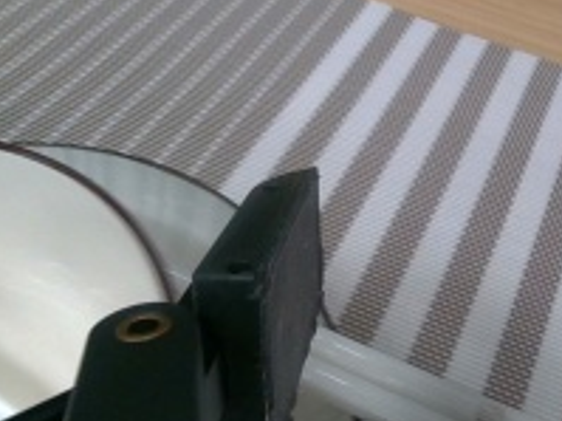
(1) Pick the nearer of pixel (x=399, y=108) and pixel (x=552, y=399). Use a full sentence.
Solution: Weighing pixel (x=399, y=108) against pixel (x=552, y=399) for camera distance, the nearer is pixel (x=552, y=399).
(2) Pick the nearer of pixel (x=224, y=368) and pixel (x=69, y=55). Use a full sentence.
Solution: Weighing pixel (x=224, y=368) against pixel (x=69, y=55) for camera distance, the nearer is pixel (x=224, y=368).
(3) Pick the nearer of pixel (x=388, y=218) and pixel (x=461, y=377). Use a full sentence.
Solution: Weighing pixel (x=388, y=218) against pixel (x=461, y=377) for camera distance, the nearer is pixel (x=461, y=377).
